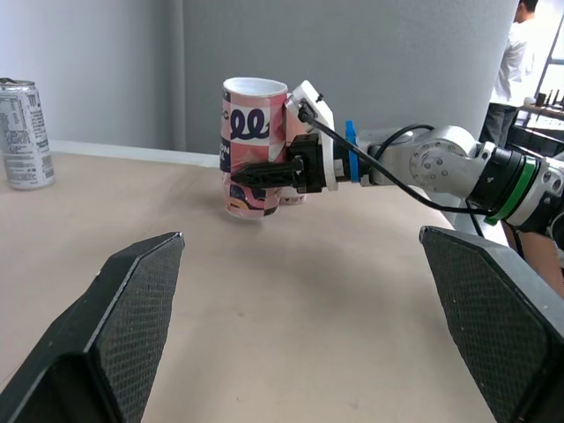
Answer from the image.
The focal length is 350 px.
Prompt: Which of the spot at x=389, y=132 and the spot at x=228, y=204 is at the greater distance from the camera?
Response: the spot at x=228, y=204

Prompt: What's the depth to the pink tube seen at x=254, y=144, in centimetres?
Response: ~38.1 centimetres

Prompt: Straight-line distance, the spot at x=19, y=330 to the pink tube seen at x=254, y=144, in centimetres?
Response: ~26.2 centimetres

Prompt: Estimate the depth separation of the spot at x=19, y=330 relative to the spot at x=529, y=404. In centimetres, please.
Response: ~19.2 centimetres

